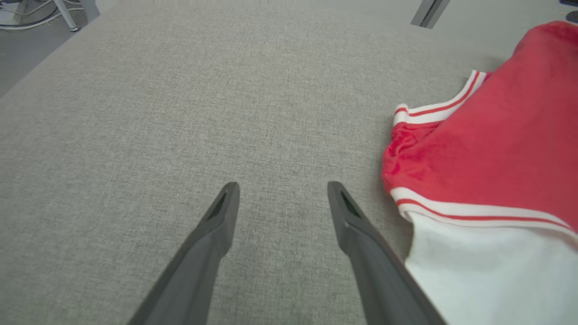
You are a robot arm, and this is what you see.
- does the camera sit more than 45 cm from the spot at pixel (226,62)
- No
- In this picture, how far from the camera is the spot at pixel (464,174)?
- ~15.2 cm
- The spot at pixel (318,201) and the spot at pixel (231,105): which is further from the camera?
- The spot at pixel (231,105)
